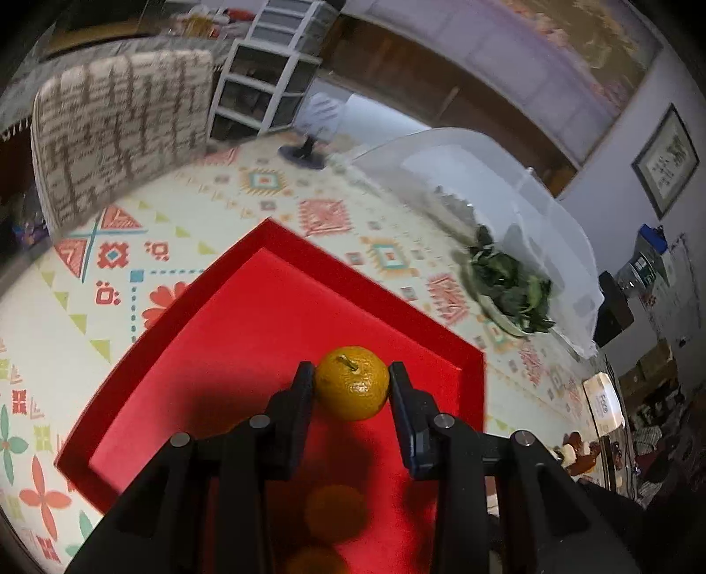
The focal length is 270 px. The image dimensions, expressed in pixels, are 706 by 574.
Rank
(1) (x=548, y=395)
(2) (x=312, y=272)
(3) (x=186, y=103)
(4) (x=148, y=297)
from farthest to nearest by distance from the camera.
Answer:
(3) (x=186, y=103) > (1) (x=548, y=395) > (2) (x=312, y=272) > (4) (x=148, y=297)

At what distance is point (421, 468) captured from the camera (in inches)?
2.61

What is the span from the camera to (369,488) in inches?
5.75

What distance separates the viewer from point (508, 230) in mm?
488

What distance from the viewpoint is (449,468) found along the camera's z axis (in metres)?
0.059

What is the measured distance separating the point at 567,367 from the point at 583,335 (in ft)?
0.326

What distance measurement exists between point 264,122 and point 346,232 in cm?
115.5

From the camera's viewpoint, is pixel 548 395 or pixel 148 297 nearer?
pixel 148 297

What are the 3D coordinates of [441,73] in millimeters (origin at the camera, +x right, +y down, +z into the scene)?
(466, -1175, 1001)

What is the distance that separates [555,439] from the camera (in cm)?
26.7

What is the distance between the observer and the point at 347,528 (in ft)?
0.331

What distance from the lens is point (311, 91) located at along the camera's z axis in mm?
1158

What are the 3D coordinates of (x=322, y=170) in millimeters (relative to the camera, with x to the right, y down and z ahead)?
(-46, -202, 393)

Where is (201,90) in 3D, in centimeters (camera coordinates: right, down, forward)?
(-30.9, -42.7, 37.0)

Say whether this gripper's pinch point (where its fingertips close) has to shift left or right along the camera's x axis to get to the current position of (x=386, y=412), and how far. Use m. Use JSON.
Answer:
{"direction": "right", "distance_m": 0.026}

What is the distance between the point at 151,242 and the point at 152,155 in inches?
13.86

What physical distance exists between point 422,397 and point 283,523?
0.113 metres

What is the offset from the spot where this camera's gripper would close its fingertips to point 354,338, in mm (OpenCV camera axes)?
(3, -2, 89)

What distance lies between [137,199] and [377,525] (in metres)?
0.343

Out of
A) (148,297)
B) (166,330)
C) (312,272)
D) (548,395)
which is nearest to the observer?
(166,330)

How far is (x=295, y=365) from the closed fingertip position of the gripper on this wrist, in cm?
6.4

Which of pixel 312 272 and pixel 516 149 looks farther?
pixel 516 149

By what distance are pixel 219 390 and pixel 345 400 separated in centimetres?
9.0

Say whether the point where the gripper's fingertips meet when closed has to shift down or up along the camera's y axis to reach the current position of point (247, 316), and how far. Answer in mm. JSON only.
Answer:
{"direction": "up", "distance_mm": 22}

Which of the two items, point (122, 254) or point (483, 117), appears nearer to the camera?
point (122, 254)

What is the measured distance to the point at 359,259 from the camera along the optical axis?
11.48 inches

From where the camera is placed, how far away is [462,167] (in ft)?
1.467
